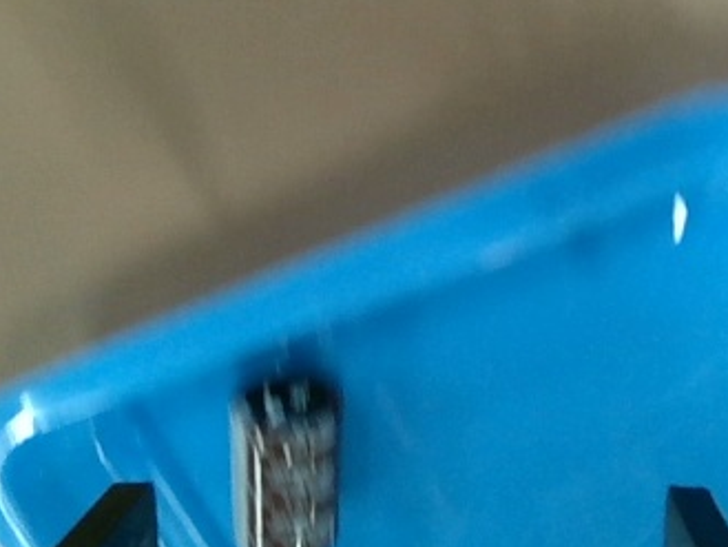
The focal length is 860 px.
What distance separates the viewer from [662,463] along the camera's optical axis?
22.8 cm

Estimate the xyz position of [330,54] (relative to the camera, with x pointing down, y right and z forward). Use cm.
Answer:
(-5.5, -0.8, 21.4)

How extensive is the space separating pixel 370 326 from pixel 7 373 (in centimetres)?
12.7

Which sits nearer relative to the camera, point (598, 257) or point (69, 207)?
point (598, 257)

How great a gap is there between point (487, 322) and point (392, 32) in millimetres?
79

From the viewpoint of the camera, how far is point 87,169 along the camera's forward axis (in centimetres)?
25.0

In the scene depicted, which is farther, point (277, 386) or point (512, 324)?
point (277, 386)

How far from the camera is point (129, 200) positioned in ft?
0.820

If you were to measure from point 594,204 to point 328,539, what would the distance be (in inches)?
5.39

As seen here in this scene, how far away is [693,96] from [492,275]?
67 mm

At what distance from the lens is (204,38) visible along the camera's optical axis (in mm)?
223

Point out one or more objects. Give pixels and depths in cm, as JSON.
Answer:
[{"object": "dark electrolytic capacitor", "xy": [288, 470], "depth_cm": 24.3}, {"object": "tray", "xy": [636, 379], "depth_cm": 22.0}]

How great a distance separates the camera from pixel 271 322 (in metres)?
0.208

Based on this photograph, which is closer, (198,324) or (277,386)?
(198,324)

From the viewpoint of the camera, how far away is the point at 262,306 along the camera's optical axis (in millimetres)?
208

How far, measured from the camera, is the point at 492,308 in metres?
0.225

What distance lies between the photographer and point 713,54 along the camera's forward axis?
0.186m

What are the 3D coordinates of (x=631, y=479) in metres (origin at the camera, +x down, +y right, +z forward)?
(0.056, 0.073, 0.232)
